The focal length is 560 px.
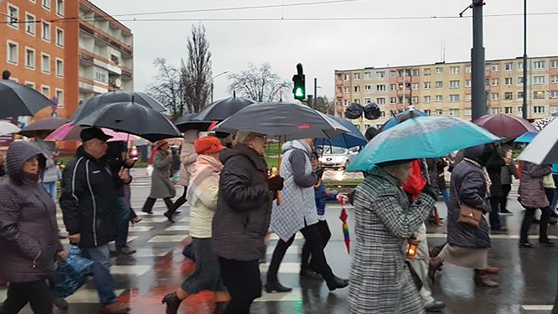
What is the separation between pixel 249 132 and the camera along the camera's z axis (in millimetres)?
4302

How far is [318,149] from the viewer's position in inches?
425

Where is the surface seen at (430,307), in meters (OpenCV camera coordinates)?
(1.50, 1.49, 5.49)

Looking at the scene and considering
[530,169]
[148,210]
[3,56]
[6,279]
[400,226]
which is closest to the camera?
[400,226]

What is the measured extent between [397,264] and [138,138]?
22.6 feet

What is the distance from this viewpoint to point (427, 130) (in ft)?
12.3

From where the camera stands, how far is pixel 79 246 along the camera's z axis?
17.8 ft

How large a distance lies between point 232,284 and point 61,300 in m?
2.44

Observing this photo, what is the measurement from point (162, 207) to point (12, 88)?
887 cm

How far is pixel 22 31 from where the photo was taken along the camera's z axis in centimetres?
4378

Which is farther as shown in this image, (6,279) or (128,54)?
(128,54)

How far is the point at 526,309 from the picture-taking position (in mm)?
5562

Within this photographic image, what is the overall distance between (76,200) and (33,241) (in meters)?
1.11

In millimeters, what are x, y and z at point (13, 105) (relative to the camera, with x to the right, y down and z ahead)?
(-2537, -494, 5476)

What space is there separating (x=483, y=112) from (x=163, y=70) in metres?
54.4

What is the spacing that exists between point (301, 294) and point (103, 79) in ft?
200

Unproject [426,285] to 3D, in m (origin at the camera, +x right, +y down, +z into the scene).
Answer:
(1.47, 1.28, 5.53)

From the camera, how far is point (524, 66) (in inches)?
1167

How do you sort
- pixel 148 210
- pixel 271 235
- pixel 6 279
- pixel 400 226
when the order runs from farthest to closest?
pixel 148 210 → pixel 271 235 → pixel 6 279 → pixel 400 226

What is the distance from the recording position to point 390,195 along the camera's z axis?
3469 millimetres

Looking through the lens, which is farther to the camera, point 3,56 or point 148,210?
point 3,56

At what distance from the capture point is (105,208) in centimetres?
546

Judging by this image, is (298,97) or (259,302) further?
(298,97)
